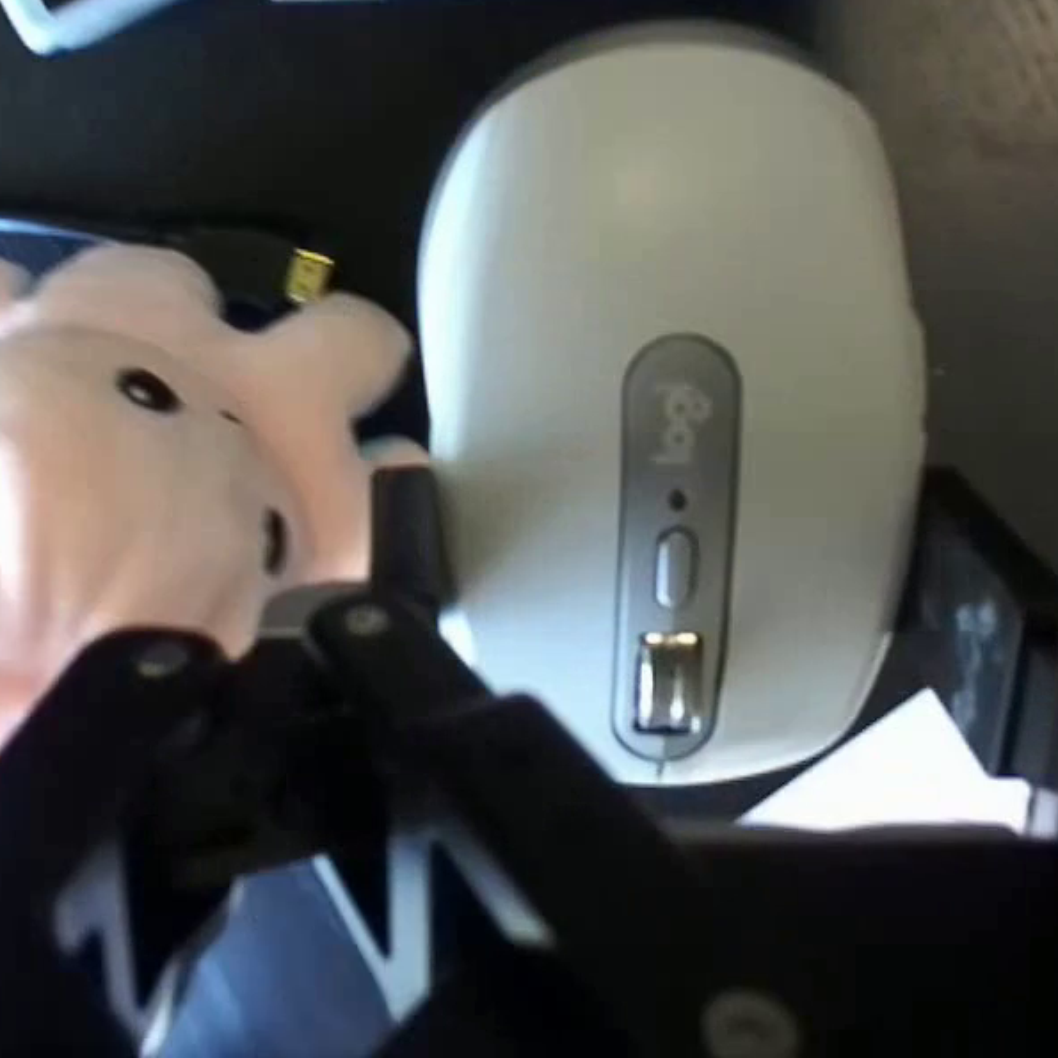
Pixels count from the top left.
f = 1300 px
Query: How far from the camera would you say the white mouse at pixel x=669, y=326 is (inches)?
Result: ~6.0 inches
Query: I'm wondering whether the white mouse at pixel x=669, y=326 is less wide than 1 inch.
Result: no
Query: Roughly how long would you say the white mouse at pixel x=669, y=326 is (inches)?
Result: ~3.7 inches
